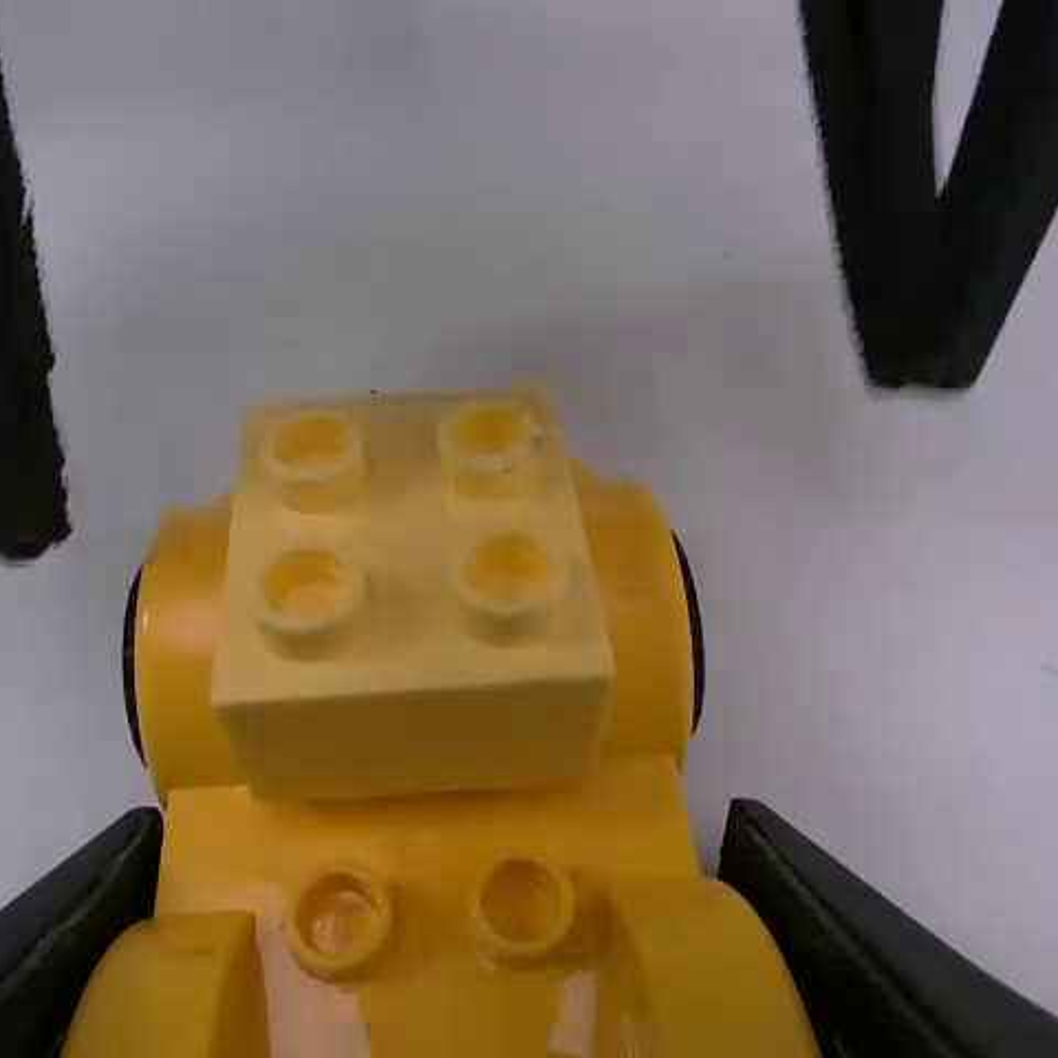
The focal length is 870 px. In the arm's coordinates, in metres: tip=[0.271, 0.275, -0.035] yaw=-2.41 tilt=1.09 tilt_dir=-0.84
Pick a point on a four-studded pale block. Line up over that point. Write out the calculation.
Four-studded pale block: pixel (413, 598)
Where the gripper would land: (449, 856)
Error right in the image ≈ -0.003 m
Error up in the image ≈ 0.013 m
Image right, in the arm's axes = (cos(yaw), sin(yaw)) = (cos(-2.41), sin(-2.41)) = (-0.744, -0.668)
Image up, in the arm's axes = (-sin(yaw), cos(yaw)) = (0.668, -0.744)
Move = error right × image right + error up × image up = -0.003 × (-0.744, -0.668) + 0.013 × (0.668, -0.744) = (0.011, -0.008) m
New position = tip + move = (0.271, 0.275) + (0.011, -0.008) = (0.282, 0.267) m
Length of the move = √(0.011² + (-0.008)²) = 0.014 m
Lined up already (within 0.02 m)? 0.014 < 0.02, so yes
